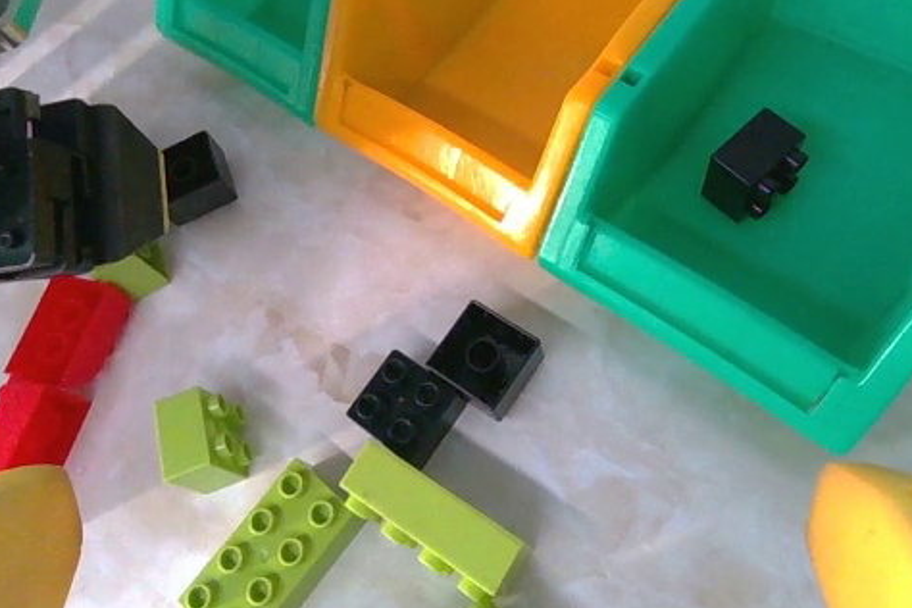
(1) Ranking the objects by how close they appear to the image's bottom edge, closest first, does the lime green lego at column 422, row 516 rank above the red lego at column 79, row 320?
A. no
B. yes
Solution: B.
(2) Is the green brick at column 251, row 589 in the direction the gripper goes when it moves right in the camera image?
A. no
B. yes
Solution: A.
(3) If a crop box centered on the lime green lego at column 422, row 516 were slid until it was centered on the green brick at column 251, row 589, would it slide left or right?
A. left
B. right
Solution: A.
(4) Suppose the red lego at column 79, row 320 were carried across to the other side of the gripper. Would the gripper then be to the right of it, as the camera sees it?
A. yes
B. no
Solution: B.
